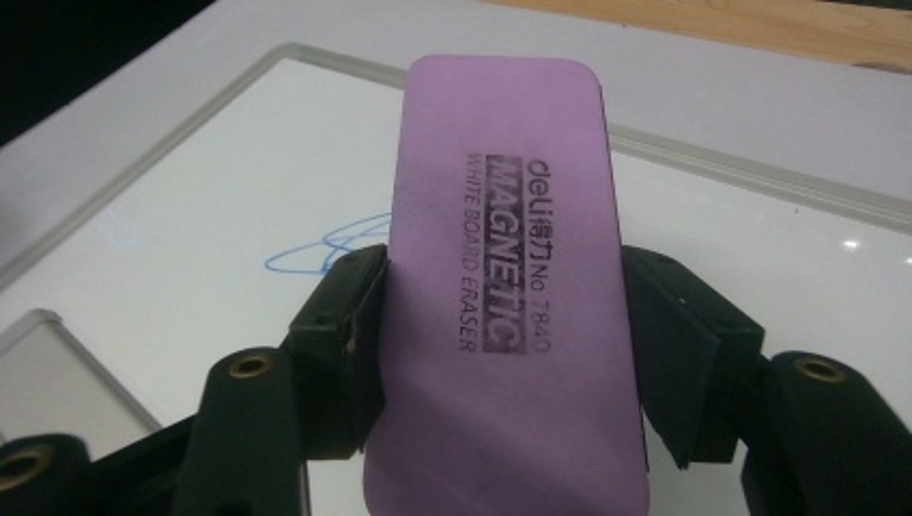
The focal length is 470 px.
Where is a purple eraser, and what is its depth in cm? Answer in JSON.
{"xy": [508, 433], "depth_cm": 7.9}
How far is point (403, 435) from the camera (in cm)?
8.1
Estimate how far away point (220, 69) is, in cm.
39.2
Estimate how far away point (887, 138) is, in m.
0.23
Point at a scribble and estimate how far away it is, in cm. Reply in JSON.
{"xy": [312, 256], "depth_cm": 24.5}
